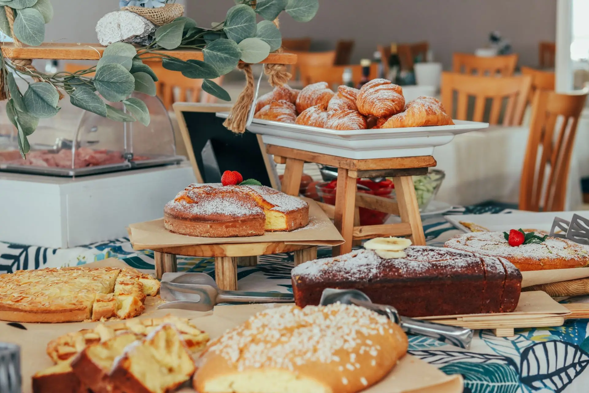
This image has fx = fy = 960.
Of the pile of pastries and the metal serving tong at pixel (403, 321), the camera is closer to the metal serving tong.
Of the white rectangular platter at pixel (360, 138) and the dark crusted cake at pixel (415, 281), the camera is closer to the dark crusted cake.
Measured from the camera, the round wooden stand at pixel (229, 258) is 1.48 m away.
The scene depth at point (121, 57) is 1.42 m.
Measured in 3D, the distance from the round wooden stand at pixel (229, 258) to the pile of pastries at pixel (351, 107) is 0.36 m.
In this image, the depth of point (229, 280) is roughly 1.48 m.
From the dark crusted cake at pixel (415, 281) to the metal serving tong at pixel (403, 321) it is 0.08 m.
The scene depth at point (24, 95) is 1.40 m.
